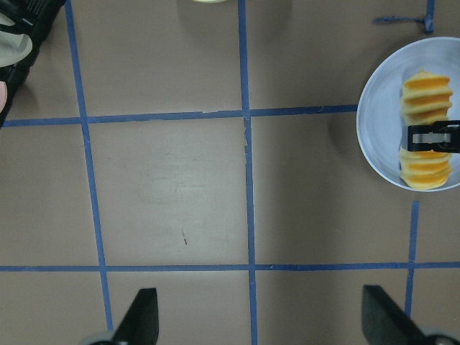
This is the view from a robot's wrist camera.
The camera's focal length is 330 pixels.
Q1. Horizontal alignment with the plate at pixel column 377, row 121 requires moving which way, left or right? Answer in a sentence.
A1. For the plate at pixel column 377, row 121, it's right.

Q2. What's the distance to the plate at pixel column 377, row 121 from the camera position? Roughly is fine. Tell me briefly.
A2. 0.46 meters.

Q3. I need the distance between the fingertips and the bread at pixel column 425, row 90. Roughly is fine. Answer in a sentence.
A3. It's 0.37 meters.

